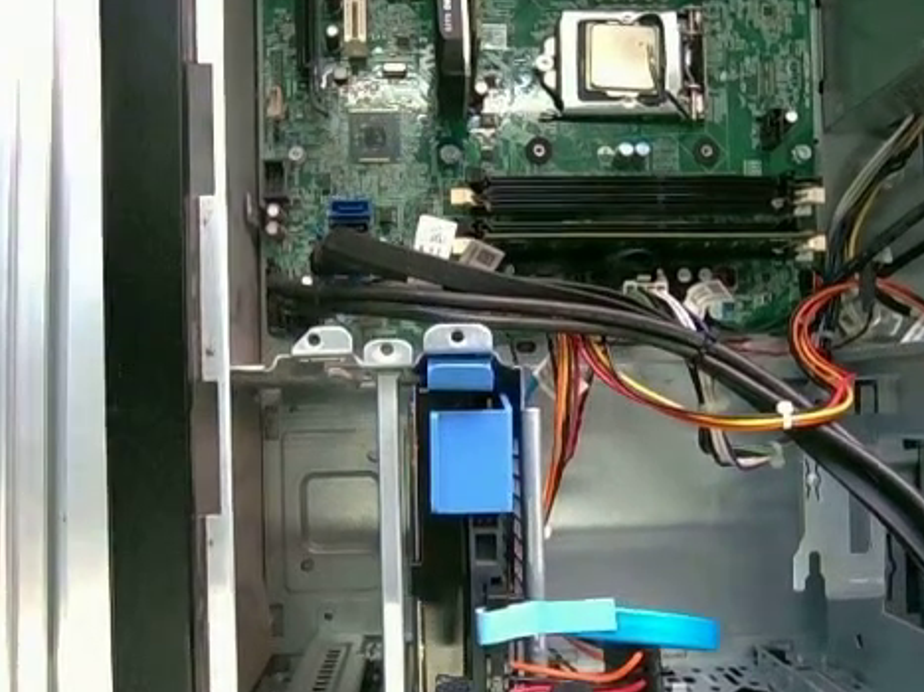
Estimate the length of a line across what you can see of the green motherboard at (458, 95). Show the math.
True span ≈ 24.6 cm
Edges: (261, 99), (813, 88)
Span in pixels = sqrt((813 - 261)^2 + (99 - 88)^2) = 552 px
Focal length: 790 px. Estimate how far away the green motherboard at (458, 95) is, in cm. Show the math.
Distance from the camera = focal length * true span / span in pixels = 790 * 24.6 / 552 = 35.2 cm
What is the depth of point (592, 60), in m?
0.34
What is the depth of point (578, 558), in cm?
35.6
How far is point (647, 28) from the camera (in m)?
0.34
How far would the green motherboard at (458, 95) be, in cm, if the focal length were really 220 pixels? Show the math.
Distance from the camera = focal length * true span / span in pixels = 220 * 24.6 / 552 = 9.8 cm
